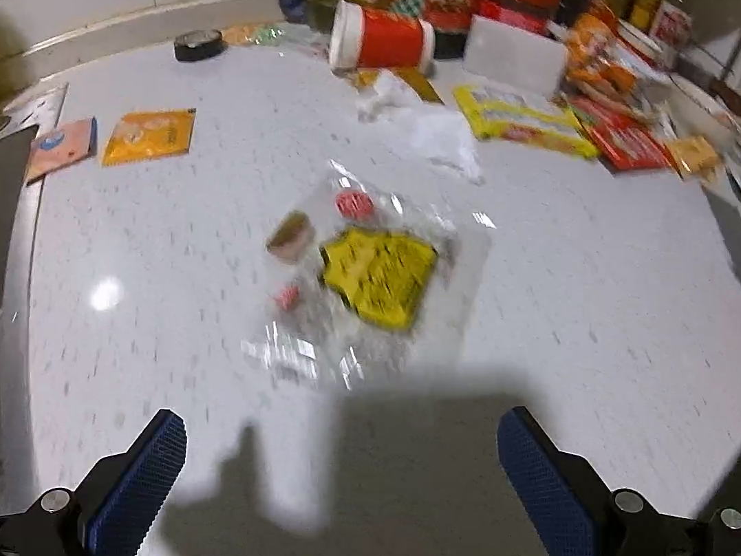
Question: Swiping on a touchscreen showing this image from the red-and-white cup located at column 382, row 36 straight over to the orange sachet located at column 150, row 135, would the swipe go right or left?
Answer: left

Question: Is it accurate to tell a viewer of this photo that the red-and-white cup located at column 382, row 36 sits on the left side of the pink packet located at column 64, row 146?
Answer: no

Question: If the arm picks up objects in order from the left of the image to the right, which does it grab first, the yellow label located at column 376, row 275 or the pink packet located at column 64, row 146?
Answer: the pink packet

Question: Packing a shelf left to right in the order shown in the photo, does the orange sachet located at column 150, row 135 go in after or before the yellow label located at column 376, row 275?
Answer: before

